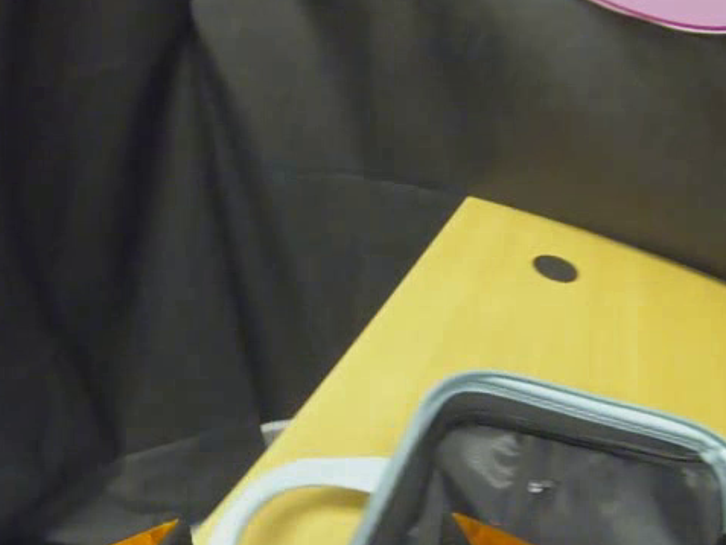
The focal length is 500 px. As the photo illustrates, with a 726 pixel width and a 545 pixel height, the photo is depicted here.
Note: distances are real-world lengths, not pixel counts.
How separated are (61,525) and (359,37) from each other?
101.6 centimetres

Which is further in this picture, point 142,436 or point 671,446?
point 142,436

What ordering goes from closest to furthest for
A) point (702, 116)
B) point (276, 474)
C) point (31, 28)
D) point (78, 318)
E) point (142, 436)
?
point (276, 474) → point (31, 28) → point (702, 116) → point (78, 318) → point (142, 436)

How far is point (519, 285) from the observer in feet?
1.642

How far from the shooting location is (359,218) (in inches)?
28.84

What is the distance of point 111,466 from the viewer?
71.1 cm

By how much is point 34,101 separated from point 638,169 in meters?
0.700

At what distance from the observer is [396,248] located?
0.746 meters

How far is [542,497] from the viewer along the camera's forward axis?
0.242 meters

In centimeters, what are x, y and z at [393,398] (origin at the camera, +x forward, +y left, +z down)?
(35.3, -2.4, 10.6)

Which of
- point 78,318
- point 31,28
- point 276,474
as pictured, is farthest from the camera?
point 78,318

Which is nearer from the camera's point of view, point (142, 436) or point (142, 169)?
point (142, 169)

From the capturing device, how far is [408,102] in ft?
1.992

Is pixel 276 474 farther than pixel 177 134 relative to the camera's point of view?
No

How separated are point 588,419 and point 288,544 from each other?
0.652ft

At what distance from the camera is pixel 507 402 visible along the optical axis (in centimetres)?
28.0

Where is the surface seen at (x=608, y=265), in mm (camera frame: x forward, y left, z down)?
(553, -305, -17)

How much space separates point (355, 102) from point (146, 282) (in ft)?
1.343

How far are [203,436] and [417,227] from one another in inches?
22.47

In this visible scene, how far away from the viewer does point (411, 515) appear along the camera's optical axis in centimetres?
22.4

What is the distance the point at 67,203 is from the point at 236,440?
23.39 inches

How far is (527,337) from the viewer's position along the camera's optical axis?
428 millimetres

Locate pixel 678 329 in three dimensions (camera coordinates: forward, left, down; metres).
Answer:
(0.451, -0.347, 0.059)
